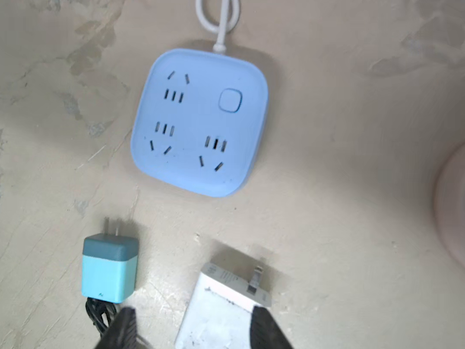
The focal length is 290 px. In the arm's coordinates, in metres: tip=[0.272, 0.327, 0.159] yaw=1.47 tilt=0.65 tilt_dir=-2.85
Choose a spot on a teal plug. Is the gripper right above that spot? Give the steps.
Teal plug: pixel (110, 253)
Where the gripper would land: (241, 252)
Error right in the image: about -0.102 m
Error up in the image: about 0.001 m
Image right, in the arm's axes = (cos(yaw), sin(yaw)) = (cos(1.47), sin(1.47)) = (0.101, 0.995)
Image up, in the arm's axes = (-sin(yaw), cos(yaw)) = (-0.995, 0.101)
Move = error right * image right + error up * image up = -0.102 * (0.101, 0.995) + 0.001 * (-0.995, 0.101) = (-0.011, -0.101) m
New position = tip + move = (0.272, 0.327) + (-0.011, -0.101) = (0.261, 0.226) m
Length of the move = sqrt((-0.011)^2 + (-0.101)^2) = 0.102 m
Lined up (within 0.02 m)? 0.102 >= 0.02, so no
